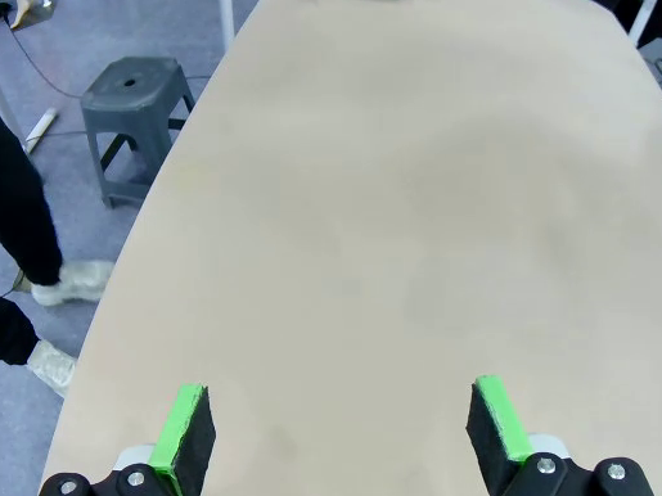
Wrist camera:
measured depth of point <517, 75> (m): 0.508
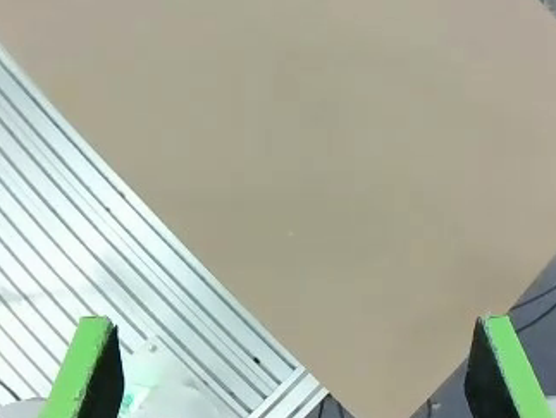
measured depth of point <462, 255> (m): 0.778
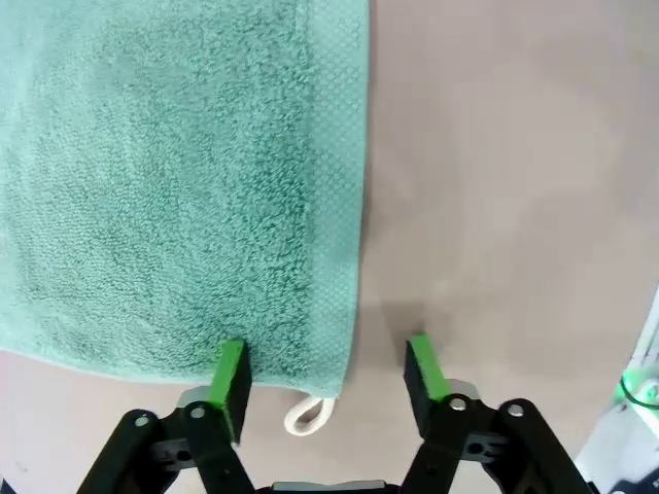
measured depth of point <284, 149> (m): 0.121
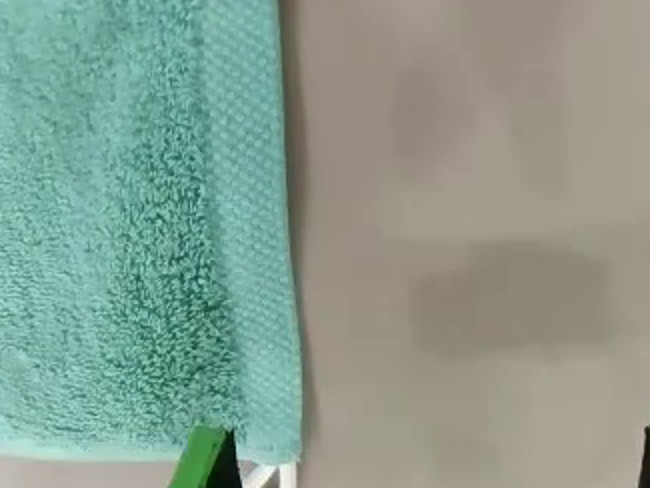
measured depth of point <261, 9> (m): 0.161
